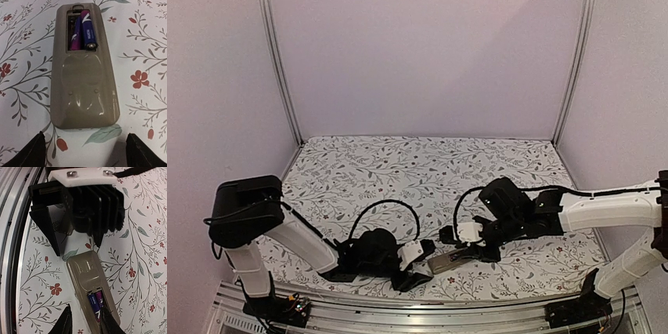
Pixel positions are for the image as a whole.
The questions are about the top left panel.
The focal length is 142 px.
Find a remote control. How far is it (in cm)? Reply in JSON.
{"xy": [82, 79], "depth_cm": 9.6}
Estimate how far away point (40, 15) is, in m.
0.169
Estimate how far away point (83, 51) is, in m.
0.107
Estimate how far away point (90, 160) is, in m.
0.090
